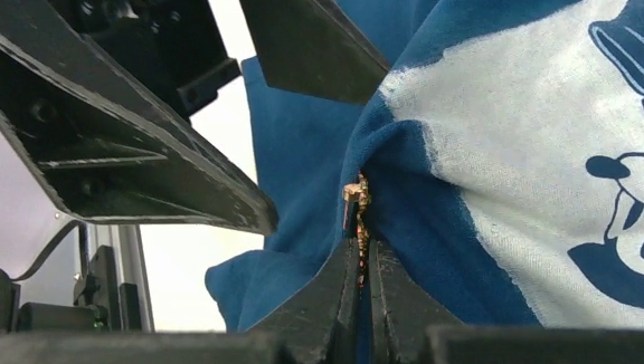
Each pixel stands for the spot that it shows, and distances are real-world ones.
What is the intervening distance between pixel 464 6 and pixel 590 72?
6.8 cm

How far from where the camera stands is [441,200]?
186mm

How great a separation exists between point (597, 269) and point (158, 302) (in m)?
0.33

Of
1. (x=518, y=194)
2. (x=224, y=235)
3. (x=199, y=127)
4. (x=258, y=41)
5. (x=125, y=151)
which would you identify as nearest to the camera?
(x=125, y=151)

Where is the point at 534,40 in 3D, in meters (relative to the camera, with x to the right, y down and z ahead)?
(0.092, -0.061, 0.201)

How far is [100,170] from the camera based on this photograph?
174 millimetres

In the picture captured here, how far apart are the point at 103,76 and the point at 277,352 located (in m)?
0.12

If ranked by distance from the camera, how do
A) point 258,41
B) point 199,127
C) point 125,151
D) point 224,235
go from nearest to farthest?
1. point 125,151
2. point 258,41
3. point 224,235
4. point 199,127

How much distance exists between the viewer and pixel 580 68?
0.611 feet

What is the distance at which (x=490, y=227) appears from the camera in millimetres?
180

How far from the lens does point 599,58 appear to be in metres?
0.18

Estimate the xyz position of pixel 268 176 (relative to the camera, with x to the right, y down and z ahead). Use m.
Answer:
(-0.033, -0.003, 0.318)

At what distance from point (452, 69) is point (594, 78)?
0.201ft

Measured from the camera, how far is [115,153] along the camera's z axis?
158 mm

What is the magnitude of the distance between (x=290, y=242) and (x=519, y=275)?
0.14m

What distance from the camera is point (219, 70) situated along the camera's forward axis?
0.22 meters

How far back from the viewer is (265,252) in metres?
0.29

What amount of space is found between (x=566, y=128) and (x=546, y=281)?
0.06 m

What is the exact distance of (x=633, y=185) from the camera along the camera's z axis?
15.8 cm

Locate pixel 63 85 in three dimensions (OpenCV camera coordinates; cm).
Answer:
(-7.0, -2.6, 14.0)

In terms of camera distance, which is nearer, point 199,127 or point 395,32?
point 395,32

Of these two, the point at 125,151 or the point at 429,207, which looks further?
the point at 429,207

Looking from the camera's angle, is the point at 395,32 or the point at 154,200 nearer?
the point at 154,200
